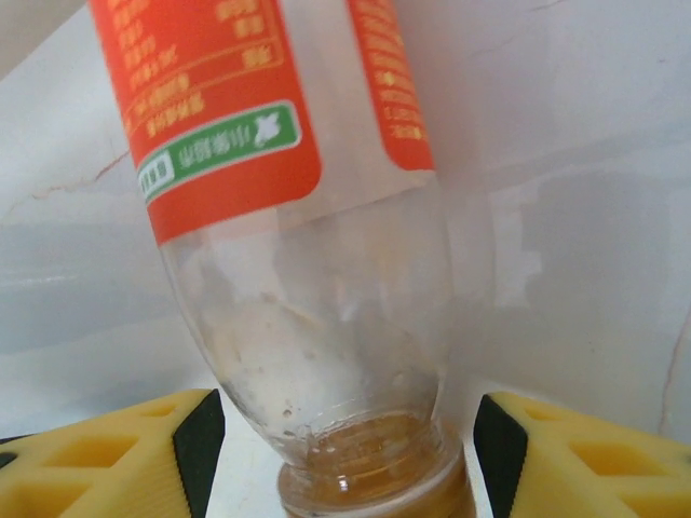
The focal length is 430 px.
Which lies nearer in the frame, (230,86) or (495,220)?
(230,86)

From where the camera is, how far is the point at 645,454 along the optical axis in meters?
0.064

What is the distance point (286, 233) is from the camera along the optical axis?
67mm

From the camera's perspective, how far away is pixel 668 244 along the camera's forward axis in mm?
85

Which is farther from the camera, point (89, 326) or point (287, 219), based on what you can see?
point (89, 326)

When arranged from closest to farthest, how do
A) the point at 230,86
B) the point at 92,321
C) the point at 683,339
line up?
the point at 230,86 < the point at 683,339 < the point at 92,321

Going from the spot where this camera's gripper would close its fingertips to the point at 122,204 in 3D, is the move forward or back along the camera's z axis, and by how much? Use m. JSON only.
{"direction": "forward", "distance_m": 0.069}

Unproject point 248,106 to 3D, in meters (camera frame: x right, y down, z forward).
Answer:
(-0.014, -0.023, 0.064)

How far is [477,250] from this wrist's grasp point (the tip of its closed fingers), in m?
0.048

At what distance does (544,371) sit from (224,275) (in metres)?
0.075

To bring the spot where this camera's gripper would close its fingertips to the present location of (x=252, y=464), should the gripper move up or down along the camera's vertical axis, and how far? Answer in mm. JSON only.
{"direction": "down", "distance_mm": 35}

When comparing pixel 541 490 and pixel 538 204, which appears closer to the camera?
pixel 541 490

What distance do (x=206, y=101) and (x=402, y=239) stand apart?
0.125ft

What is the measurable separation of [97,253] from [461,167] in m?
0.148

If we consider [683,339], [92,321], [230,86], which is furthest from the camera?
[92,321]

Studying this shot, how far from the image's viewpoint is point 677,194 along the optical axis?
8.3cm

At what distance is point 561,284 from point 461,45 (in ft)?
0.199

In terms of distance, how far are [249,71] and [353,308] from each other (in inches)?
1.58

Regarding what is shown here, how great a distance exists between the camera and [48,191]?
186 millimetres

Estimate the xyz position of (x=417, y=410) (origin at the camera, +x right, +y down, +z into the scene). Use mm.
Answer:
(14, 28, 78)

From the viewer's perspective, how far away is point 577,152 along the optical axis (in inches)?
3.58

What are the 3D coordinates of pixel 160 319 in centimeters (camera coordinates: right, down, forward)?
(-6.8, 2.3, 15.7)

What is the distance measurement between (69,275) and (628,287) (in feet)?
0.663

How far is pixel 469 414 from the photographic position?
0.346ft

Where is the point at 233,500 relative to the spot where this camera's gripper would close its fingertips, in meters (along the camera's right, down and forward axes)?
(-0.039, 0.050, 0.051)

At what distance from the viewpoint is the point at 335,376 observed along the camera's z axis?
7.2 cm

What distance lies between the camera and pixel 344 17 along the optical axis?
67 millimetres
